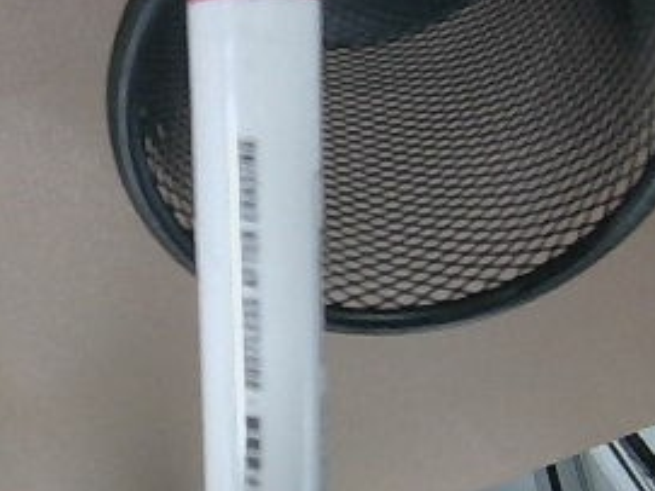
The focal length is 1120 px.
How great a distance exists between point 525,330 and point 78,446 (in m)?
0.152

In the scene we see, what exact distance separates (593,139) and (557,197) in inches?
0.47

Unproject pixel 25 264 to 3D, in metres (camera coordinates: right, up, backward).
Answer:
(-0.089, -0.006, -0.323)

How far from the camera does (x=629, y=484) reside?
1.564 m

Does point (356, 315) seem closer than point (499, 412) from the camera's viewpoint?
Yes

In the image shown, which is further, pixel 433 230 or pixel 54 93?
pixel 54 93

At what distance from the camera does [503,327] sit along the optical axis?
35.1 centimetres

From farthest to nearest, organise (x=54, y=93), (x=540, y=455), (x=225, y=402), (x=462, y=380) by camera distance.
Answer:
(x=540, y=455)
(x=462, y=380)
(x=54, y=93)
(x=225, y=402)

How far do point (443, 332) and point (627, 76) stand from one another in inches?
6.29

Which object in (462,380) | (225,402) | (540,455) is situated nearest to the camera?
(225,402)

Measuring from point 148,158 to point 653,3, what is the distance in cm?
8.2

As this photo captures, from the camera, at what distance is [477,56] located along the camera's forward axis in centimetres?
25.9

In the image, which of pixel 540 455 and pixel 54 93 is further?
pixel 540 455

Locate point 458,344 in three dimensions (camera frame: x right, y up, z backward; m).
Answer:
(0.040, -0.031, -0.354)

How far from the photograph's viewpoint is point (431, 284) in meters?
0.213

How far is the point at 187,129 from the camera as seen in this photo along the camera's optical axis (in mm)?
211

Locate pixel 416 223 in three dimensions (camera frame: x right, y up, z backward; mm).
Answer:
(17, 4, -226)

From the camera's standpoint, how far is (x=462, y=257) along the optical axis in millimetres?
215

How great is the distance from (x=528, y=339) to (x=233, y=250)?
0.811ft

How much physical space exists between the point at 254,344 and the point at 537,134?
0.121 m

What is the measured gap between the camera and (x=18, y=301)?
0.332m

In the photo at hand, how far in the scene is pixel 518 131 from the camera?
9.14 inches

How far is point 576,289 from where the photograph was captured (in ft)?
1.127
